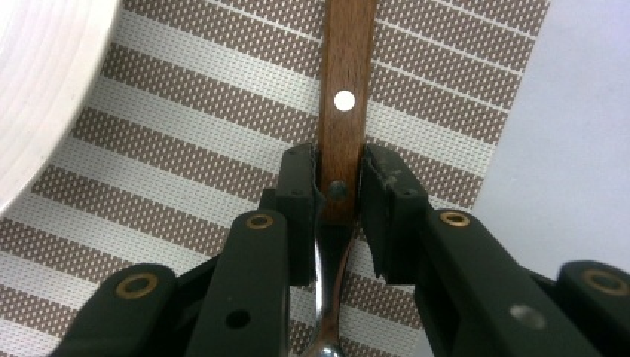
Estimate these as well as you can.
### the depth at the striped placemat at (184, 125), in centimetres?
10.9

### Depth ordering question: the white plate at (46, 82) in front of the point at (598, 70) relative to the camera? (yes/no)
yes

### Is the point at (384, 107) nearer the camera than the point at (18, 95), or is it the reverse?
point at (18, 95)

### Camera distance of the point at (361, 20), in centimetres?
9.0

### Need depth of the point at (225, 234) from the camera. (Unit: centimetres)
11.1

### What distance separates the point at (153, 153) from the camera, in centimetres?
10.9

